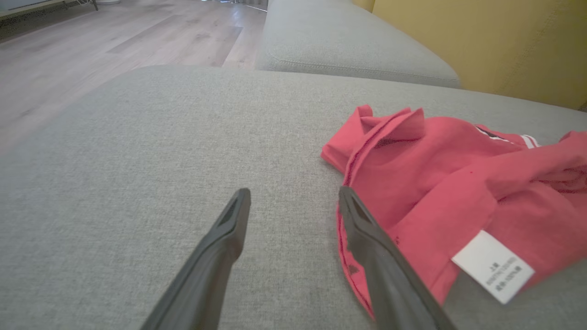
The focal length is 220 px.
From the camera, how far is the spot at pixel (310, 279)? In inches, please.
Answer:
Depth: 5.3 inches.
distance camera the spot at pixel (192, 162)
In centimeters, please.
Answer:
Around 19.0 centimeters.
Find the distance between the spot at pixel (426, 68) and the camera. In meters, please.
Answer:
Roughly 0.566 meters.
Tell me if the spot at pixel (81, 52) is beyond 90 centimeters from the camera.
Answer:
Yes.
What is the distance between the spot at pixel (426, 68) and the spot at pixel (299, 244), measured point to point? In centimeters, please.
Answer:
About 62.5 centimeters apart.
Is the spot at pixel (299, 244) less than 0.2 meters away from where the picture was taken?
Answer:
Yes.
